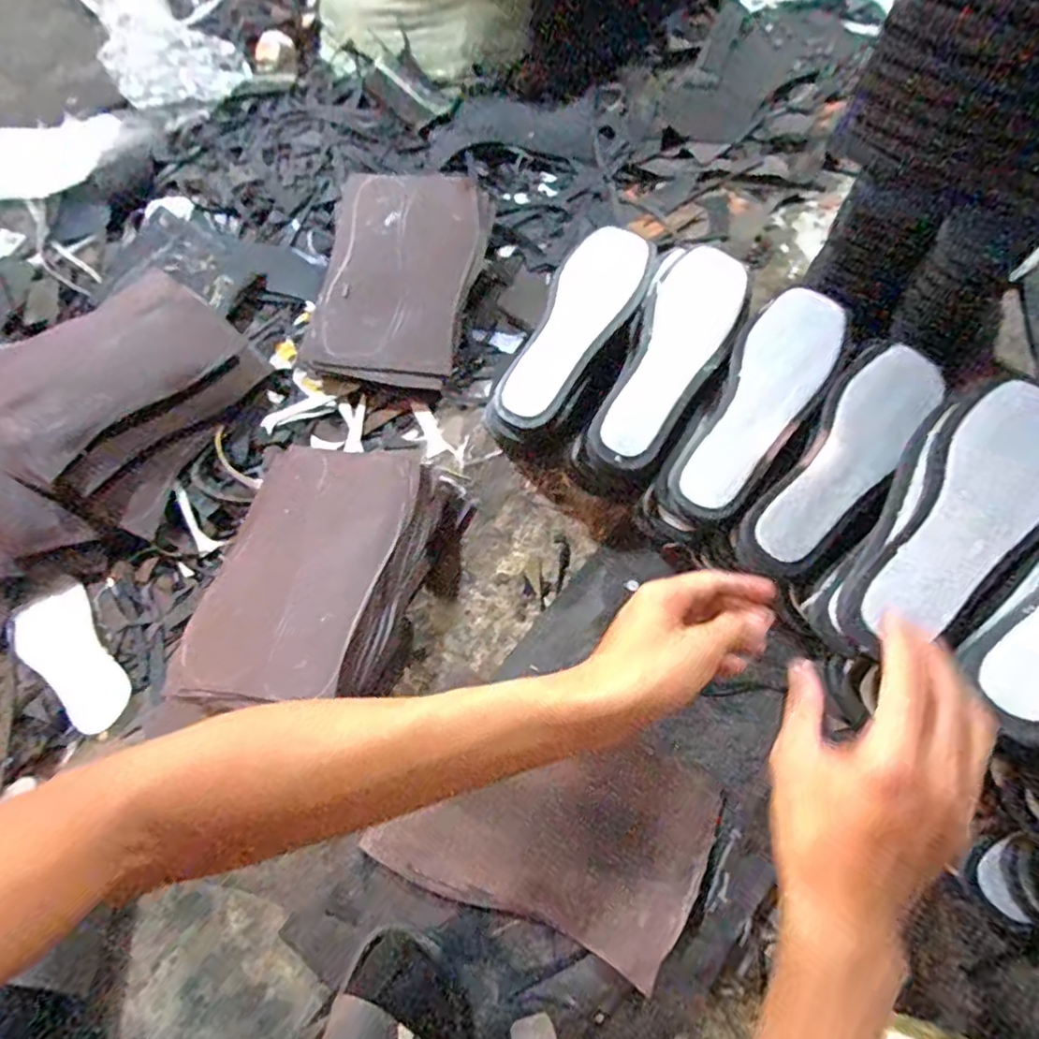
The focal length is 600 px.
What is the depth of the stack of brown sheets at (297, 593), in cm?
59.7
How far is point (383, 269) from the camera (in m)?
0.721
